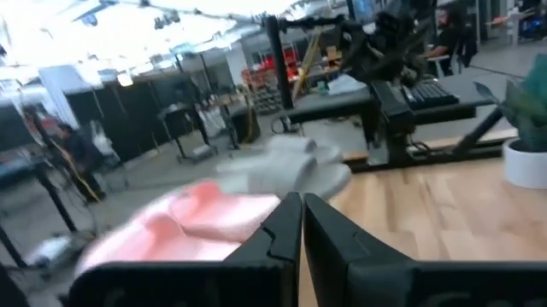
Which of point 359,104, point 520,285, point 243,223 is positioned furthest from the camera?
point 359,104

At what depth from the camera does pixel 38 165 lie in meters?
2.465

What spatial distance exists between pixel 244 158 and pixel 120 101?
4.339 meters

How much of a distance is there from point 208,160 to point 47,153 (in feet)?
5.329

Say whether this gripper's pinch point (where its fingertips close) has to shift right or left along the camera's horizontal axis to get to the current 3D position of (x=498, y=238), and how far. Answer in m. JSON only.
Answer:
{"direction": "right", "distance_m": 0.366}

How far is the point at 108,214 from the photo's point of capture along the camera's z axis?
286.7 cm

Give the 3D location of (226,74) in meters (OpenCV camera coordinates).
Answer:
(-0.811, -1.323, 4.495)

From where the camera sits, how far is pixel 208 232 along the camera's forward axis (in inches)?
15.18

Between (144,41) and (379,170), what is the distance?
445.0cm

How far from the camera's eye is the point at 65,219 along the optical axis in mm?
2582

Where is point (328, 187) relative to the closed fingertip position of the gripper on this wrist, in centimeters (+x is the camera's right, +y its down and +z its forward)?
(6.7, 2.7, 29.6)

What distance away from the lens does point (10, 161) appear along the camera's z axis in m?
2.249

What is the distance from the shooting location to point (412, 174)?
2.371 feet

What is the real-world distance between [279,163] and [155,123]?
4.395 m

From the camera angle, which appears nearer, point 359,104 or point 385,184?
point 385,184

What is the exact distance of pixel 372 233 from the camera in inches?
22.47

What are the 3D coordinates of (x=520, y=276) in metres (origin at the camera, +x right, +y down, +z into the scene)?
(0.031, 0.015, 0.035)

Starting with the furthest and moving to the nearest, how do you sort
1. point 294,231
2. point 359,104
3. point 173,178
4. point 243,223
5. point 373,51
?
point 173,178, point 359,104, point 373,51, point 243,223, point 294,231

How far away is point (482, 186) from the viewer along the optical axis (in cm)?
59.7

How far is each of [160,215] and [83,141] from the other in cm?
408.1

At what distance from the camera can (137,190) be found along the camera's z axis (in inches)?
127.84

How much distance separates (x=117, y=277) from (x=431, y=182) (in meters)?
0.747

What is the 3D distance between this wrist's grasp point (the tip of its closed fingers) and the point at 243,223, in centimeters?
27.9

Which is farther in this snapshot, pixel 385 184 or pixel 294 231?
pixel 385 184

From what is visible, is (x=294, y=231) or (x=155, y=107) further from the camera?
(x=155, y=107)

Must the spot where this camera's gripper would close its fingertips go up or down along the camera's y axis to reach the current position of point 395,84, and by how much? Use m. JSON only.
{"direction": "up", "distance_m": 0.198}

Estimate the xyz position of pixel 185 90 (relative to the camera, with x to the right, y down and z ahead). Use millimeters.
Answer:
(-1452, -1042, 4414)
